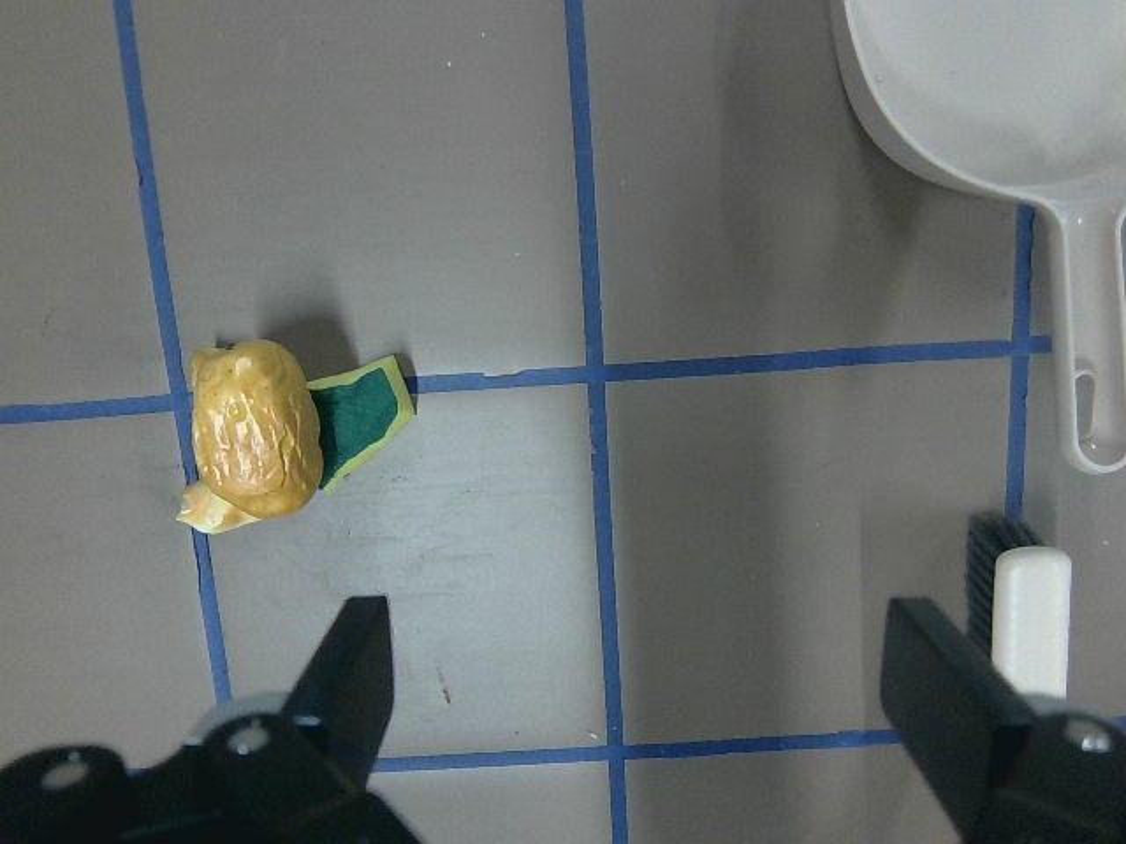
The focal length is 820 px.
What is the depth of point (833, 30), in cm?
43.3
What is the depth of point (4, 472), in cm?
48.1
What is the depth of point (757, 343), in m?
0.464
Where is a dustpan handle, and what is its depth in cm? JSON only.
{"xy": [1084, 232], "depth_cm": 38.1}
